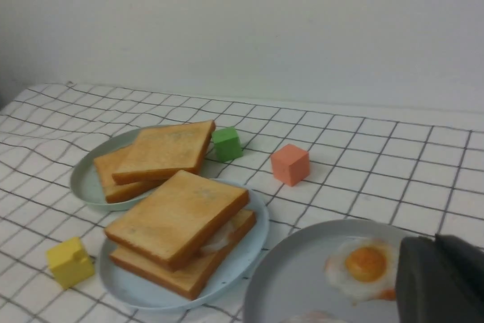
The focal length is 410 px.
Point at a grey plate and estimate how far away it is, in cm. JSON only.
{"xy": [290, 290], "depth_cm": 38.7}
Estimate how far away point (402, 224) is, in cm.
43.2
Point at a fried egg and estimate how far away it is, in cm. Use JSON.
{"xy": [360, 270], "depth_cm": 38.2}
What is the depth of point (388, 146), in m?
0.543
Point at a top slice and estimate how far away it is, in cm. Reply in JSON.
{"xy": [168, 148], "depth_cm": 56.7}
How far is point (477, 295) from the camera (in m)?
0.086
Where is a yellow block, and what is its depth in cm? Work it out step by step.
Location: (71, 266)
Edge pixels: (58, 244), (79, 281)
Span in the image = sqrt((79 - 58)**2 + (281 - 244)**2) = 43 px
Actual span ~ 4.7 cm
Depth = focal length * actual span / span in the image = 410 * 4.7 / 43 = 44.8 cm
